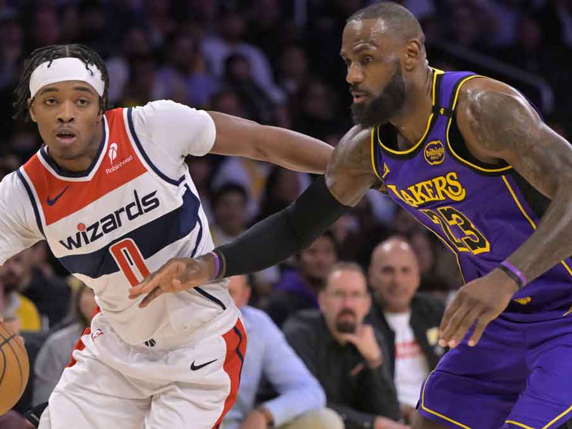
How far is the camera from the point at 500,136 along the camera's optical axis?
22.2 feet

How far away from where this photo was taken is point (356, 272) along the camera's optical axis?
13.4 meters

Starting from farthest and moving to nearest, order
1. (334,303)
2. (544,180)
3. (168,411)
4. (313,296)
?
(313,296), (334,303), (168,411), (544,180)

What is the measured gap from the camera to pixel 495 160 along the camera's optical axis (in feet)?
23.0

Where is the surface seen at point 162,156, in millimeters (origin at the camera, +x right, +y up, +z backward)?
(-466, 218, -7982)

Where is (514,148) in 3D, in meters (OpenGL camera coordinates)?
(0.73, 0.21, -6.73)

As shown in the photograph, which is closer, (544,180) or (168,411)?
(544,180)

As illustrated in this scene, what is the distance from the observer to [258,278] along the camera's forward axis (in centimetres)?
1703

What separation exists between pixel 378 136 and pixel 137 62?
10.9 m

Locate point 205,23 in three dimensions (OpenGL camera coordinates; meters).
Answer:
(-0.81, 1.92, -21.32)

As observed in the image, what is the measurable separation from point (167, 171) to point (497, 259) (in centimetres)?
135

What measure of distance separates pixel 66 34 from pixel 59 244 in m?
11.2

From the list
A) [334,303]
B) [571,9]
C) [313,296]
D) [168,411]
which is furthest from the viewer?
[571,9]

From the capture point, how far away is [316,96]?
2059cm

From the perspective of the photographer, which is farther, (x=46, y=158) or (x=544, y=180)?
(x=46, y=158)

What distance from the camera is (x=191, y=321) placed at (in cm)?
803

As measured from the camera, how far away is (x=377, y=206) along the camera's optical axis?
20.3 m

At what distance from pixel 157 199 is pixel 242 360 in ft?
3.02

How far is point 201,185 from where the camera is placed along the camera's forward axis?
18.3 meters

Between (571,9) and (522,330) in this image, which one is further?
(571,9)

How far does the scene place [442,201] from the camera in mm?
7325

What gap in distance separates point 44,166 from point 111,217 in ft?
1.15

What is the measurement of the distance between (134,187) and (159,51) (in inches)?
484
